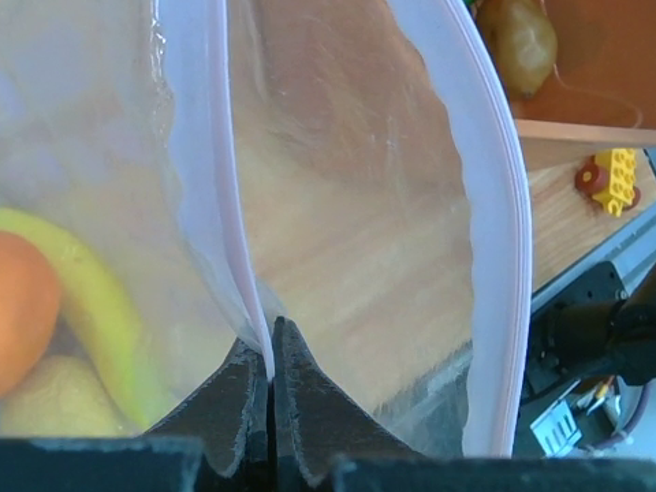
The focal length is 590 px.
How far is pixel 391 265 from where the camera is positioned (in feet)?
1.572

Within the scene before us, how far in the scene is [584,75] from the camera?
0.462 metres

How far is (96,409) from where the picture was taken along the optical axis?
12.11 inches

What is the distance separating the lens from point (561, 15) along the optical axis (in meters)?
0.498

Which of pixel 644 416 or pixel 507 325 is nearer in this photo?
pixel 507 325

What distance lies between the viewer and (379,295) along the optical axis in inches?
18.32

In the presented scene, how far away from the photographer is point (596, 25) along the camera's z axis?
1.561 ft

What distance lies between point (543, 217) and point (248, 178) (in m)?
0.294

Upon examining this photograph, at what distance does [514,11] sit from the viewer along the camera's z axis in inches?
18.06

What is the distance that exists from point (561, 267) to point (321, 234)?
251mm

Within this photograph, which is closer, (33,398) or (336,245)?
(33,398)

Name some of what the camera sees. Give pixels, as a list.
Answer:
- pink zipper (196,134)

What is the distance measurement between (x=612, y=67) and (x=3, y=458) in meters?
0.497

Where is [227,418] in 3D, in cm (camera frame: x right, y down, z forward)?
(-1.5, 2.5, 8.4)

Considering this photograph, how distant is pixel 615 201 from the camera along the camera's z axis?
0.588m

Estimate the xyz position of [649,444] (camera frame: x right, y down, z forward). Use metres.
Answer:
(0.305, 0.190, 0.581)

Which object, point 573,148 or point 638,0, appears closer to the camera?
point 573,148

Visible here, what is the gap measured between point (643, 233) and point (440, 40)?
58.6 centimetres
